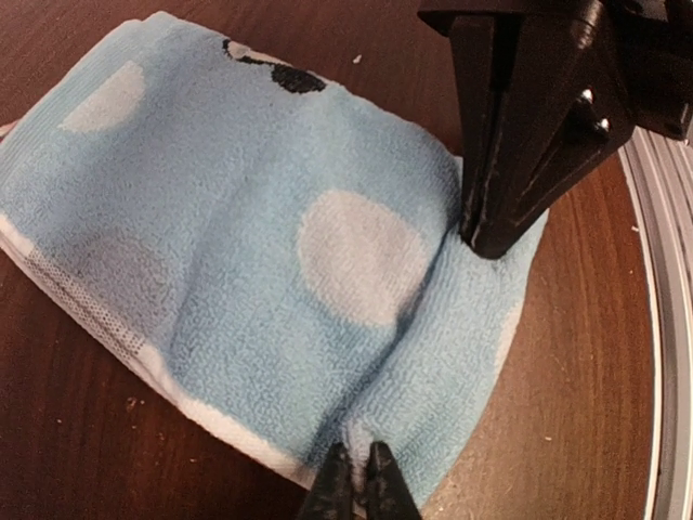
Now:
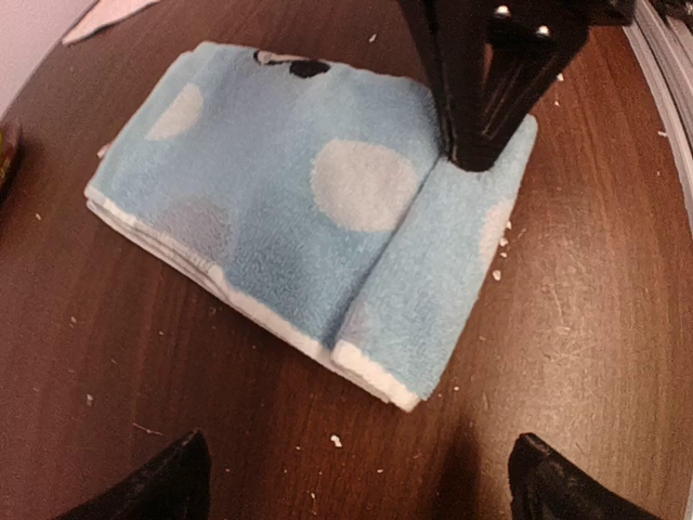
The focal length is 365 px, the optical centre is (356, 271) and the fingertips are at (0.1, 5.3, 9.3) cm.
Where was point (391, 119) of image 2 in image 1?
[396, 173]
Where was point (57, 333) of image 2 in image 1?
out of view
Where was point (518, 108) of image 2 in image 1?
[550, 196]
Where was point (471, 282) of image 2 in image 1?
[481, 399]
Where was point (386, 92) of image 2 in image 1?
[392, 136]
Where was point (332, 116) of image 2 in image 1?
[328, 154]
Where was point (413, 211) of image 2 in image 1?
[427, 307]
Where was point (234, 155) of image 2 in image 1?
[181, 179]
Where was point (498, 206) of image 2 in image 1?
[515, 308]
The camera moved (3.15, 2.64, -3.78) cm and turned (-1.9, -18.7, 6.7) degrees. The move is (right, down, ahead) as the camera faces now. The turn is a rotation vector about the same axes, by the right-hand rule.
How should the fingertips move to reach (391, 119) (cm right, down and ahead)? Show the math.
In image 1: (396, 173)
Lens distortion: small
Without the rotation = (396, 173) rotated by (1.9, 18.7, -6.7) degrees = (512, 138)
Disparity in x = 512 - 391 = 121 px
Pixels from centre = 512 - 356 = 156 px
Depth = (focal length * move right - pixels from centre * move ahead) / disparity = (365 * 3.15 - 156 * (-3.78)) / 121 = (1149.75 - (-589.68)) / 121 = 1739.43 / 121 = 14.4 cm
Right of the camera ≈ 1.5 cm
Down from the camera ≈ -6.4 cm
Offset = (right, down, depth) - fingertips = (1.5, -6.4, 14.4) - (0.1, 5.3, 9.3) = (1.4, -11.7, 5.1) cm
Would the fingertips close on that exact spot? no
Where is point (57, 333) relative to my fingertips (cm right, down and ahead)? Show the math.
In image 1: out of view, so can't triangulate
Estimated depth ≈ 16.1 cm
Right of the camera ≈ -17.3 cm
Down from the camera ≈ 3.6 cm
Offset = (right, down, depth) - fingertips = (-17.3, 3.6, 16.1) - (0.1, 5.3, 9.3) = (-17.4, -1.7, 6.8) cm
Would the fingertips close on that exact spot? no
